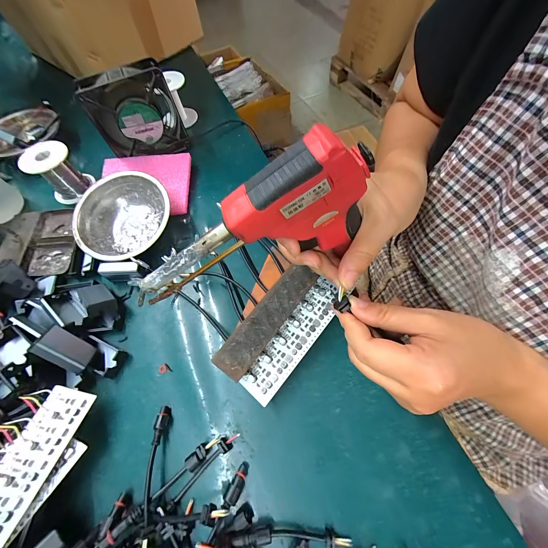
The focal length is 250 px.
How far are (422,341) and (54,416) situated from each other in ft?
1.049

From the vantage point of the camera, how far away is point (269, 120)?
3.392 ft

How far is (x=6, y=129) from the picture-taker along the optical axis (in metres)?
0.449

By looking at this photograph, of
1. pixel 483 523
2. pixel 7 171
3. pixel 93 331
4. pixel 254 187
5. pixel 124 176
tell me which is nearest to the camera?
pixel 254 187

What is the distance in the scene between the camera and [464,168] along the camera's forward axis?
0.672 feet

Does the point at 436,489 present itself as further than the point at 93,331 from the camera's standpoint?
No

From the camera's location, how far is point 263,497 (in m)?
0.225

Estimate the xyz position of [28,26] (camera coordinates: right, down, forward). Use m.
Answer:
(-0.527, -0.532, 0.533)

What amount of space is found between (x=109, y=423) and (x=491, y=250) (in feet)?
1.280

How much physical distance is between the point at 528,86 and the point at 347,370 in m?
0.263

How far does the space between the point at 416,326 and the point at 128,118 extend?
45.9cm

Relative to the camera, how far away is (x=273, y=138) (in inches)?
43.31

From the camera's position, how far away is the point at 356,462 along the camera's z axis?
0.229 m

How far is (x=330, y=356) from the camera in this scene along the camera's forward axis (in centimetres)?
27.3

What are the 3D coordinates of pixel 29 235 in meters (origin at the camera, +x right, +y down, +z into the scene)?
(-0.355, -0.057, 0.360)

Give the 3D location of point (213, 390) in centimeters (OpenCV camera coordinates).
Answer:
(-6.5, 12.4, 26.5)

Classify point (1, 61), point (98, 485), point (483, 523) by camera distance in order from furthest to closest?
point (1, 61)
point (98, 485)
point (483, 523)

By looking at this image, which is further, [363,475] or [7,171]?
[7,171]

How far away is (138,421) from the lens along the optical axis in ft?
0.840

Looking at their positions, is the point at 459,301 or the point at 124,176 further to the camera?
the point at 124,176

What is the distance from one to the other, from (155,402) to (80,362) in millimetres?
88

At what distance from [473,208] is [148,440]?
0.371m

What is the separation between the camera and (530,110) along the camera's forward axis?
6.45 inches
